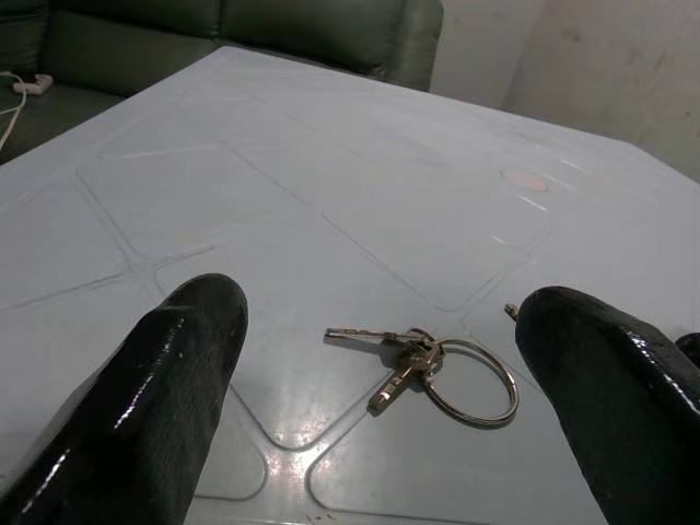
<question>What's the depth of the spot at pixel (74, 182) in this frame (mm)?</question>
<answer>Its depth is about 244 mm.</answer>
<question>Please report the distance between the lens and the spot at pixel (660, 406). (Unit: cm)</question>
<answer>It's 6.2 cm away.</answer>
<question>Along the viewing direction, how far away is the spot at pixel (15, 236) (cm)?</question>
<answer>19.2 cm or so.</answer>
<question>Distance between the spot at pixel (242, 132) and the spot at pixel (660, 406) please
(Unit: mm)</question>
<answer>About 375 mm, straight-line.</answer>
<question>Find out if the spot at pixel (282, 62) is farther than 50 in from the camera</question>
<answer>no</answer>
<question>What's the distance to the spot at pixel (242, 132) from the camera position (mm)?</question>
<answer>The depth is 384 mm.</answer>
